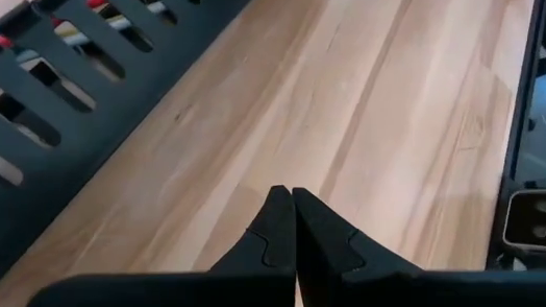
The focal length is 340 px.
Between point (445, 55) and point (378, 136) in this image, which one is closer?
point (378, 136)

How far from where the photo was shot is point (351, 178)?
20.4cm

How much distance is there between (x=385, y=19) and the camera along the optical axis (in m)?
0.247

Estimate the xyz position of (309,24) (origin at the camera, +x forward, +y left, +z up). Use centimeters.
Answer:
(21.4, -2.3, 8.2)

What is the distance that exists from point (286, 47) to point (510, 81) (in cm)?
22.8

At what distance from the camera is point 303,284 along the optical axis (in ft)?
0.279

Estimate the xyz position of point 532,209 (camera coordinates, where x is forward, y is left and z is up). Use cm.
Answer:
(23.5, -17.8, -3.8)

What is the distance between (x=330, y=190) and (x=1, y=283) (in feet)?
0.508

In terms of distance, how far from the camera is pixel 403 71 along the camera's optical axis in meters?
0.244

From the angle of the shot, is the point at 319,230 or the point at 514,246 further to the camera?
the point at 514,246

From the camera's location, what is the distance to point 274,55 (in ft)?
0.646

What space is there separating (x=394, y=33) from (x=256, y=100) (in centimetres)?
13.0

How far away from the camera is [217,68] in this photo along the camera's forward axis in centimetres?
17.9

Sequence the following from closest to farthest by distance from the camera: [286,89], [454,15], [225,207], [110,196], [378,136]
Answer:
[110,196] → [225,207] → [286,89] → [378,136] → [454,15]

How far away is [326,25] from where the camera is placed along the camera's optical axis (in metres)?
0.220

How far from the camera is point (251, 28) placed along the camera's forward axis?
7.62 inches

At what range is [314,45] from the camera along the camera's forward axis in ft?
0.695

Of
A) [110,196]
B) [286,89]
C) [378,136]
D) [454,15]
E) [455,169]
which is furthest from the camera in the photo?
[454,15]

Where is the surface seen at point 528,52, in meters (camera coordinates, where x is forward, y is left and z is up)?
(0.327, -0.247, 0.097)

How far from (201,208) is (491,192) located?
223 mm

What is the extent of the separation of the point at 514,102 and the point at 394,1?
0.146 m

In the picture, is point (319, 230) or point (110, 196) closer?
point (319, 230)

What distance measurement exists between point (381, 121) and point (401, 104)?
0.024 m
